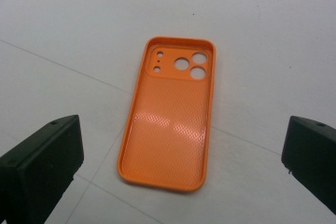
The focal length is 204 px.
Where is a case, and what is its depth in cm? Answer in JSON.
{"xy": [171, 126], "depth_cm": 19.4}
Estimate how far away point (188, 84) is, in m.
0.21
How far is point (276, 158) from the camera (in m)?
0.17
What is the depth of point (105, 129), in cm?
19.9
